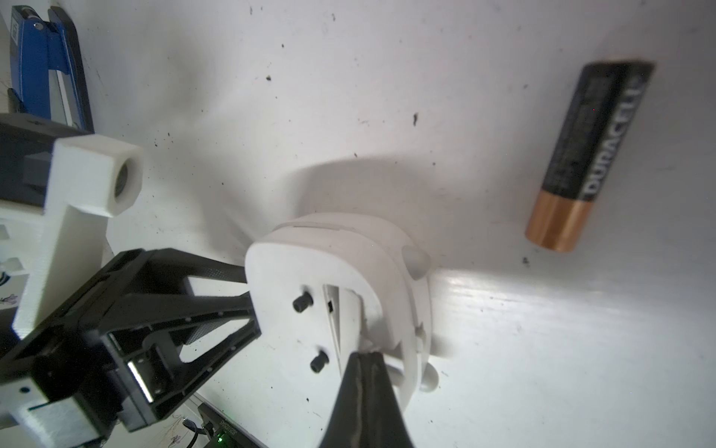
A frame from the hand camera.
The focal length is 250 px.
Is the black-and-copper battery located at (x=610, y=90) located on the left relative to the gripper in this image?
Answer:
no
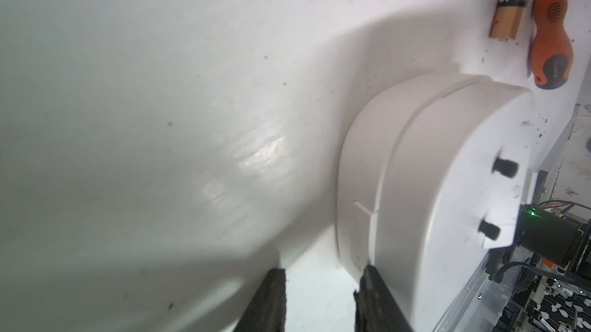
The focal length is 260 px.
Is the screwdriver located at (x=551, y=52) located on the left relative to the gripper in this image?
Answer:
no
